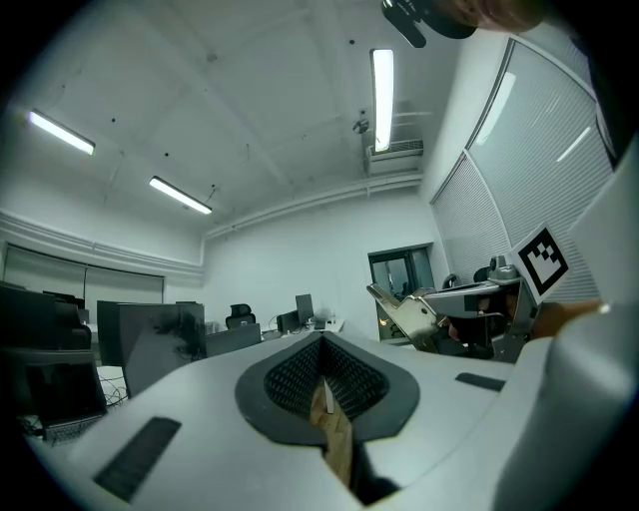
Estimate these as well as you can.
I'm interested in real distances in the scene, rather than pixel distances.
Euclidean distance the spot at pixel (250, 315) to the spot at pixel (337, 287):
1.50 m
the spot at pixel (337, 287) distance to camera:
2.58 m
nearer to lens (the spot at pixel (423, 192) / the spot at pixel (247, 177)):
the spot at pixel (423, 192)
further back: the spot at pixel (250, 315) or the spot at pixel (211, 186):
the spot at pixel (211, 186)
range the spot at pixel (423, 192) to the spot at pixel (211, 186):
4.08 m
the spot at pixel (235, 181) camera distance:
2.59 m
